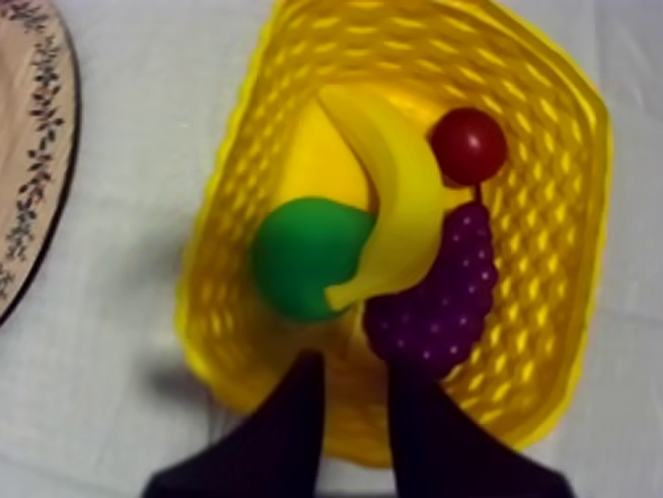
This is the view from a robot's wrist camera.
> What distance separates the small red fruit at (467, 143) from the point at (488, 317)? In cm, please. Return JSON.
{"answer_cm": 9.9}
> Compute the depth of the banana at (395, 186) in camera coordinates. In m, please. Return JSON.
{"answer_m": 0.253}
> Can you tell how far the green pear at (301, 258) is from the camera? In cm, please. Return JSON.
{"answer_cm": 24.1}
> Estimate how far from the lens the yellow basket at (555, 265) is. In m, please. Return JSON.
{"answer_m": 0.249}
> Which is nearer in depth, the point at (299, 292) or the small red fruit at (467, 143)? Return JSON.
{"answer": "point at (299, 292)"}
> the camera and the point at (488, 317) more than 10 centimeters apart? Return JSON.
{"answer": true}
